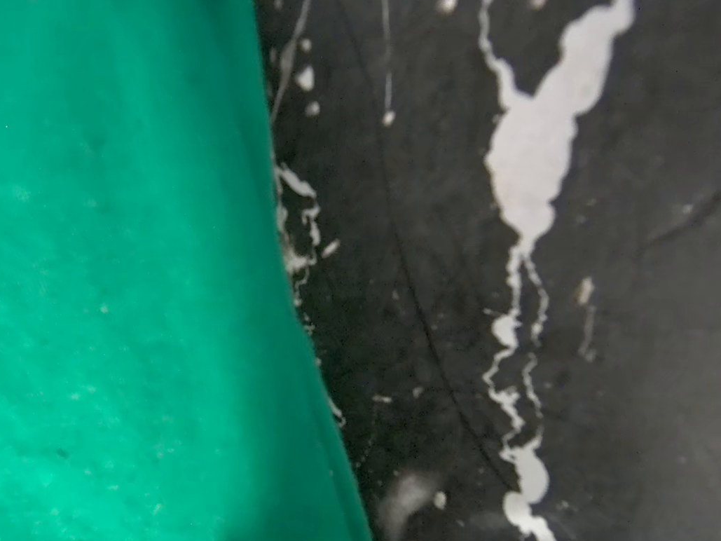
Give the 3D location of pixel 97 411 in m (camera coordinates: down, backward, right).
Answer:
(0.026, -0.089, -0.053)

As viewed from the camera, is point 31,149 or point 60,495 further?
point 60,495

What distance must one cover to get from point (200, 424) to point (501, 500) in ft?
0.192

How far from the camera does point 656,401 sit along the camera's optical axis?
0.078 metres

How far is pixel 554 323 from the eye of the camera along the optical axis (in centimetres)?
7.7

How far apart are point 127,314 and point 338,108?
0.161 feet

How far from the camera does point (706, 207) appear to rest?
0.228 ft

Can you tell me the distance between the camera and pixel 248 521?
85mm

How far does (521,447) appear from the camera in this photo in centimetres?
8.4

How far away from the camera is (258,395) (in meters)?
0.078

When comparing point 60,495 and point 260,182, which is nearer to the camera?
point 260,182

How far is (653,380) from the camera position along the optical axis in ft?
0.252

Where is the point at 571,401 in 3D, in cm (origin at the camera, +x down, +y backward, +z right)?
(2.1, -8.0, 3.5)

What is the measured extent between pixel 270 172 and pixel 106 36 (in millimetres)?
28

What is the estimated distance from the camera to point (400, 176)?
7.6cm

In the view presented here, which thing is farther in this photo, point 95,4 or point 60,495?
point 60,495

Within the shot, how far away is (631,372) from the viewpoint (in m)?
0.077

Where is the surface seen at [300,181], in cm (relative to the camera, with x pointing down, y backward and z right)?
(-1.3, -7.8, -1.0)

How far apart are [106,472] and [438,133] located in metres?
0.090

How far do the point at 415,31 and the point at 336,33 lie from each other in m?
0.011

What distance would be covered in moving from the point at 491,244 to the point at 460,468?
0.040 meters
